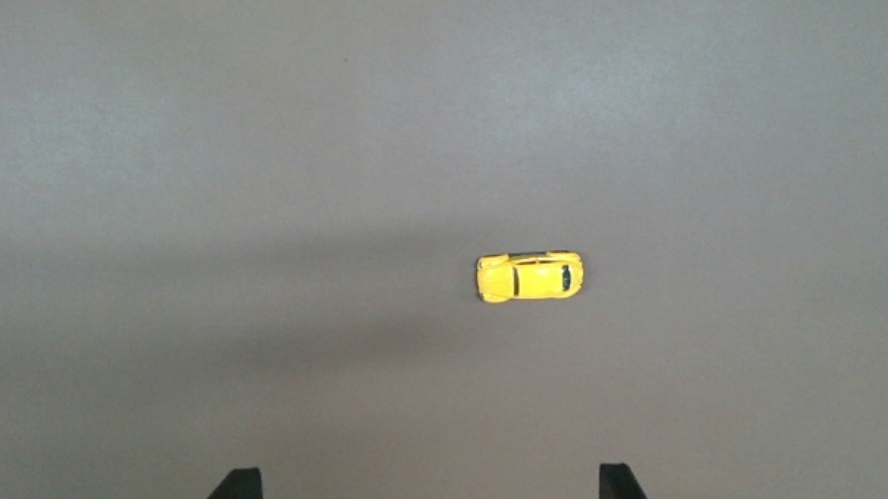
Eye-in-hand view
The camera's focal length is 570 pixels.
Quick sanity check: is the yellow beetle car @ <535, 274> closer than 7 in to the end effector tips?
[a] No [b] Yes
a
